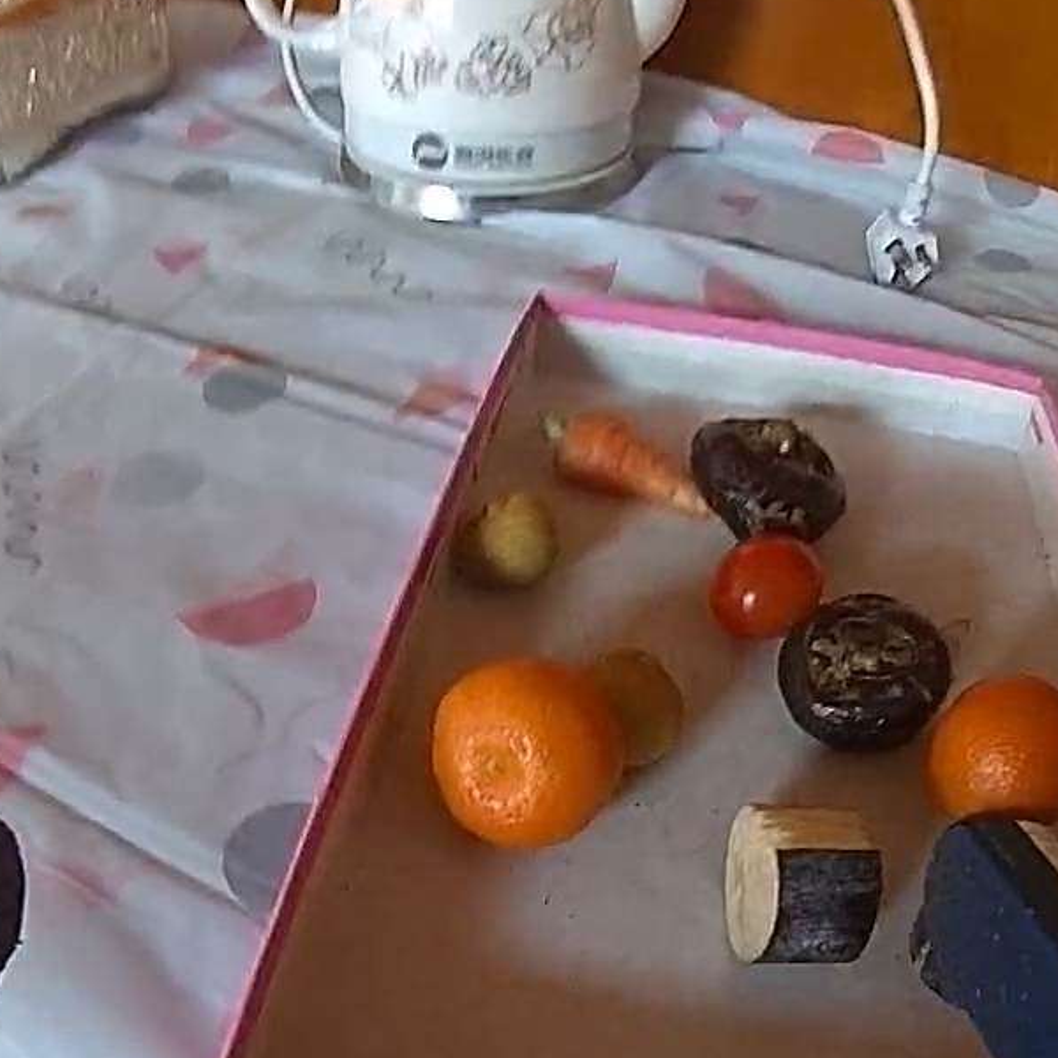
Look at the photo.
The position of the dark fruit at (857,672), relative to the carrot at (593,450) in the camera's left/right, up/down and forward/back directions, is 55 mm to the right, 55 mm down and 77 mm back.
Shifting the round fruit at (526,736) onto where the carrot at (593,450) is means going, along the camera's axes, 25 mm to the right, 62 mm up and 107 mm forward.
